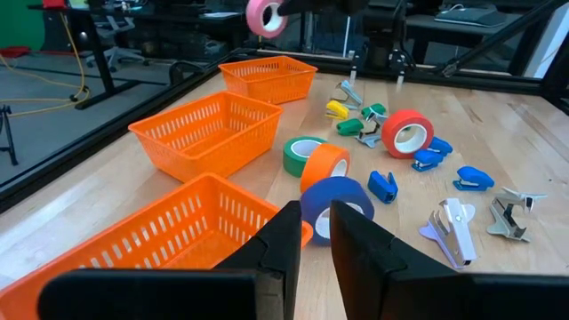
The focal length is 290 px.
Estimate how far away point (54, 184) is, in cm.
31.9
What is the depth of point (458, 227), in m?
0.242
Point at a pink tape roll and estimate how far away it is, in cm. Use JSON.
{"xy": [269, 30], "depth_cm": 44.4}
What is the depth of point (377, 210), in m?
0.303
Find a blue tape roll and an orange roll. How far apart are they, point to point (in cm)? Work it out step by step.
Blue tape roll: at (336, 188), depth ~ 23.8 cm
Orange roll: at (329, 160), depth ~ 27.3 cm
Difference across the image ~ 2.3 cm
Depth difference = 27.3 - 23.8 = 3.5 cm
Distance = sqrt(difference across the image**2 + depth difference**2) = sqrt(2.3**2 + 3.5**2) = 4.2 cm
